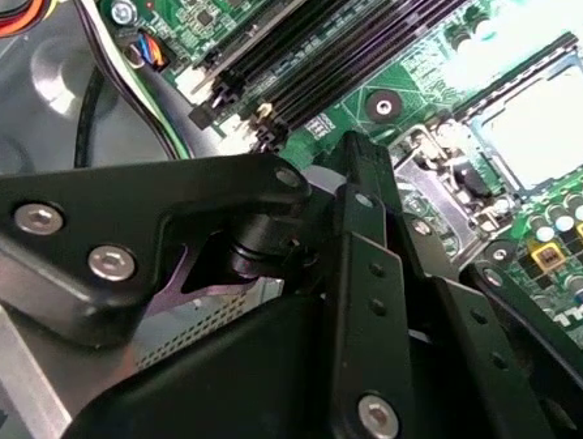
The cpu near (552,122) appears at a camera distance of 15.9 centimeters.
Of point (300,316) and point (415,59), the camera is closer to point (300,316).
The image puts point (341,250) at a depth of 9.5 centimeters.
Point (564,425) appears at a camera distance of 9.5 centimeters.
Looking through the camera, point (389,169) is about 15.0 centimeters away.
